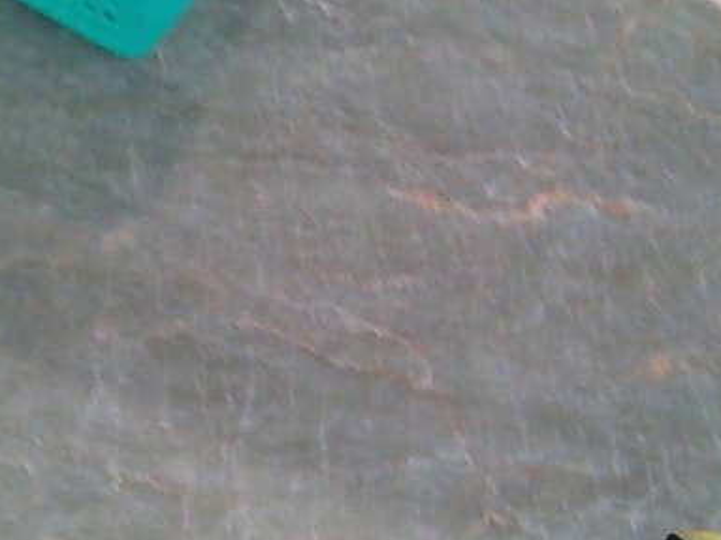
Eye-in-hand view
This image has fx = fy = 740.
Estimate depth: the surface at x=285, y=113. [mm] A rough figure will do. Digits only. 379
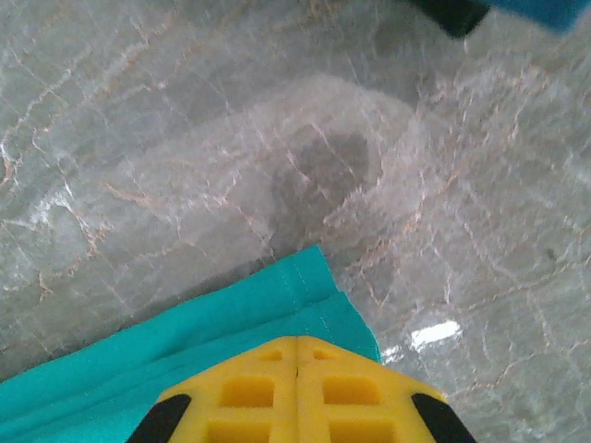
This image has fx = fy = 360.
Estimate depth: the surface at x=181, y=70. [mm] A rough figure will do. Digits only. 140
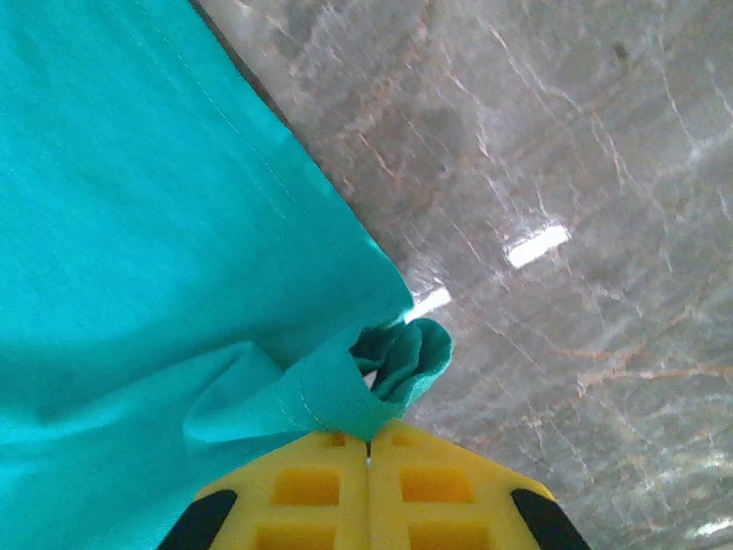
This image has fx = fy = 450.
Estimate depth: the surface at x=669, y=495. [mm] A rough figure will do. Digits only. 203
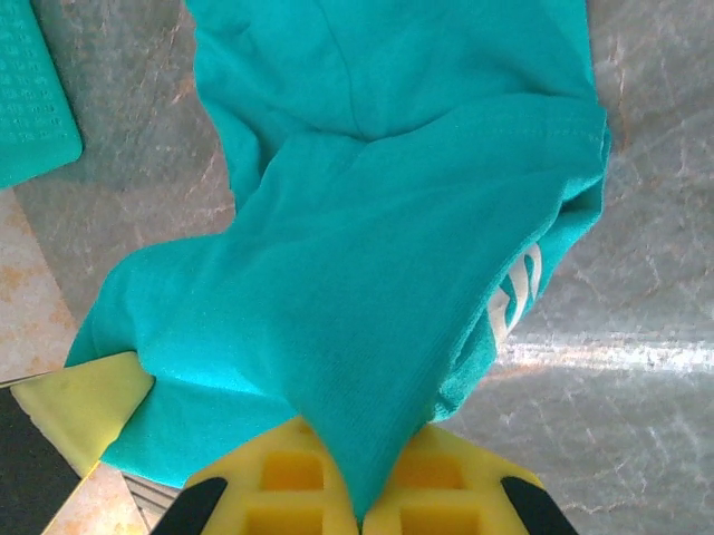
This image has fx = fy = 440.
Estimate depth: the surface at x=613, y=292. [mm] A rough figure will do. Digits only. 185
